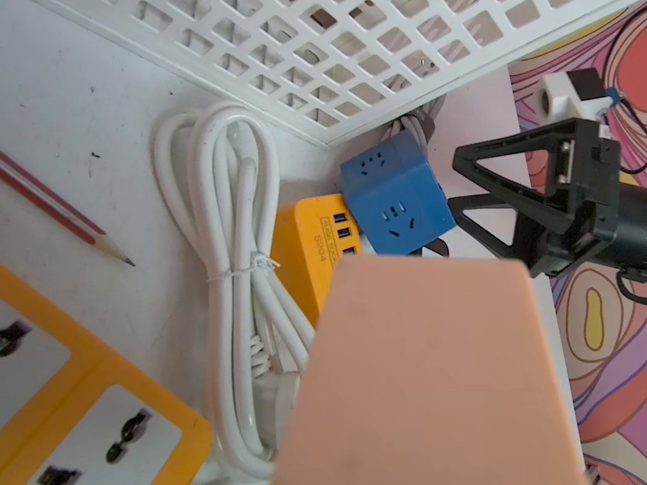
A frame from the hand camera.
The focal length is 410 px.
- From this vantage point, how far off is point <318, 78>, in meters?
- 0.239 m
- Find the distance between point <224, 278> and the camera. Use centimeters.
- 21.7 cm
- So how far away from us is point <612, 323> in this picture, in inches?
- 22.9 in
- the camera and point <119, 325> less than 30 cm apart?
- yes
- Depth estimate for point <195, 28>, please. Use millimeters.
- 215 mm
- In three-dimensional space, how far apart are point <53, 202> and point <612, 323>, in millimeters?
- 702 mm
